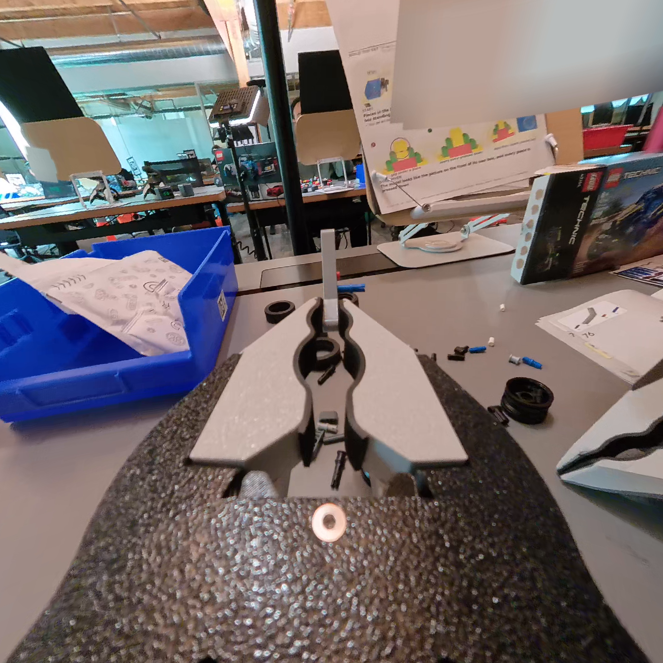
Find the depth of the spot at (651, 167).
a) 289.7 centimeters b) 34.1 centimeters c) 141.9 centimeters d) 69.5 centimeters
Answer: b
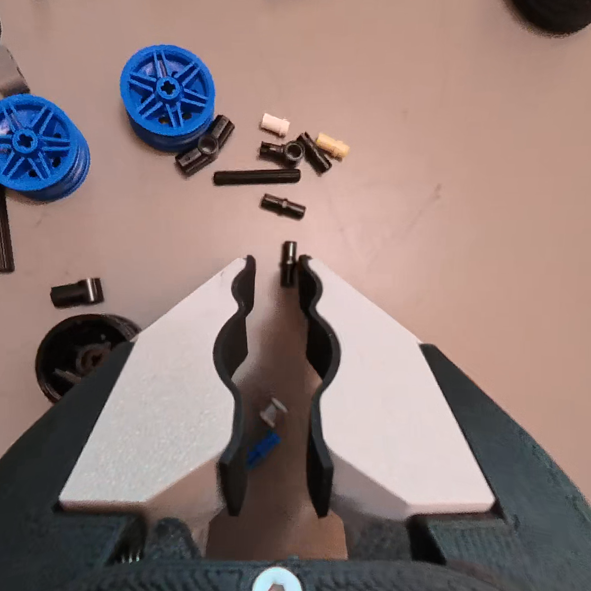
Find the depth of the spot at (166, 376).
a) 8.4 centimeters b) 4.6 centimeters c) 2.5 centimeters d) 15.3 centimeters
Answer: a
